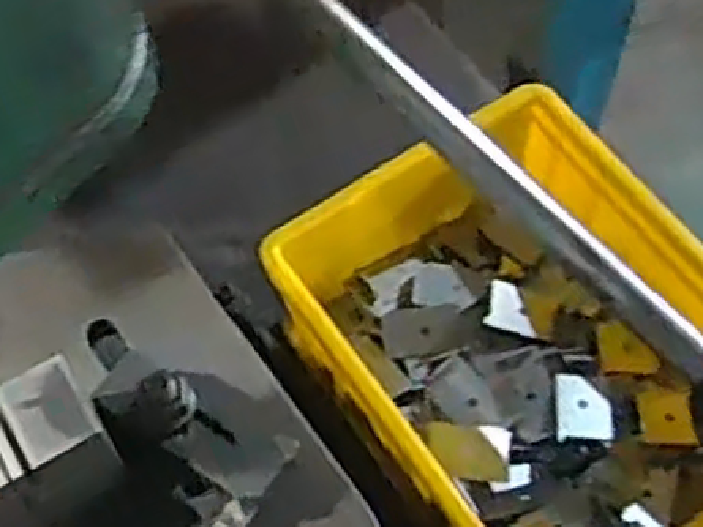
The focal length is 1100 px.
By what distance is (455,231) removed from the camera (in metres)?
0.859

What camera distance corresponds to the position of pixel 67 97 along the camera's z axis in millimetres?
208

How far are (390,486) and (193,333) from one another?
282 millimetres

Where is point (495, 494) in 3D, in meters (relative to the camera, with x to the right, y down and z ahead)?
(0.100, 0.161, 0.766)

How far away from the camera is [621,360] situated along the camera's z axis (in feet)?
2.724

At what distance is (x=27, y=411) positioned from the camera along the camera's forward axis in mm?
449

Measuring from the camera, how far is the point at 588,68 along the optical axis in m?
1.401

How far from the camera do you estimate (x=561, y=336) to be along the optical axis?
0.812 m

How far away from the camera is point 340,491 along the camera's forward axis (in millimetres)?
530

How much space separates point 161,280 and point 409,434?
0.210 metres

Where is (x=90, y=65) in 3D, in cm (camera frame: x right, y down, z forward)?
(-5.1, -3.9, 21.3)

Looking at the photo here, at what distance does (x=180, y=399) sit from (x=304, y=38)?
0.585m

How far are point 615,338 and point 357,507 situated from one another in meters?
0.369

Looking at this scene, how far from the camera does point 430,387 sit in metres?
0.805

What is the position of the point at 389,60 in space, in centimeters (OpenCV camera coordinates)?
(1.0, -5.6, 30.6)

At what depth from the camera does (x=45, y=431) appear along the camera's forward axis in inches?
17.51
